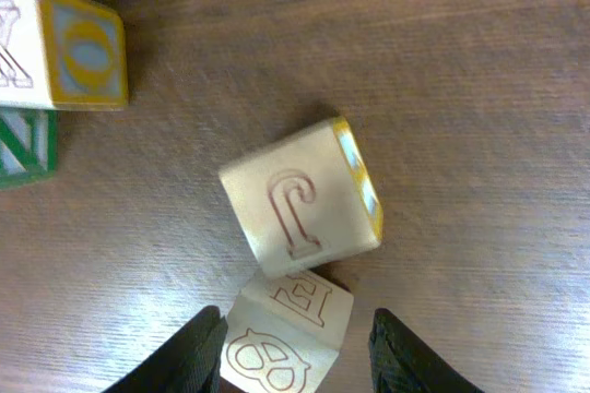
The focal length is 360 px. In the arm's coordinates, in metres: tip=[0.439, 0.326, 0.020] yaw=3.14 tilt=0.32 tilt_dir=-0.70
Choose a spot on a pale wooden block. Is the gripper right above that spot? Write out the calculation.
Pale wooden block: pixel (299, 187)
Spot straight below the gripper: (294, 325)
Gap right in the image ≈ 0.002 m
Gap up in the image ≈ 0.039 m
Image right, in the arm's axes = (cos(yaw), sin(yaw)) = (cos(3.14), sin(3.14)) = (-1.000, 0.002)
Image up, in the arm's axes = (-sin(yaw), cos(yaw)) = (-0.002, -1.000)
Move = gap right × image right + gap up × image up = 0.002 × (-1.000, 0.002) + 0.039 × (-0.002, -1.000) = (-0.002, -0.039) m
New position = tip + move = (0.439, 0.326) + (-0.002, -0.039) = (0.437, 0.287) m
Distance to move = √((-0.002)² + (-0.039)²) = 0.039 m
Lined up (within 0.02 m)? 0.039 ≥ 0.02, so no
